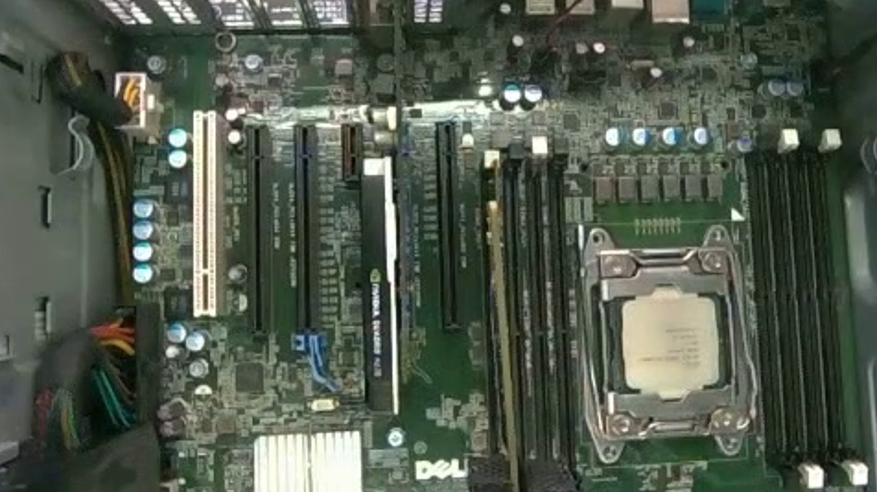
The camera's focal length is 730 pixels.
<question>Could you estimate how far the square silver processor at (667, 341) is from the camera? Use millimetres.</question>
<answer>approx. 322 millimetres</answer>
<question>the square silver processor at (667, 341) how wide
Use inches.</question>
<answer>approx. 1.8 inches</answer>
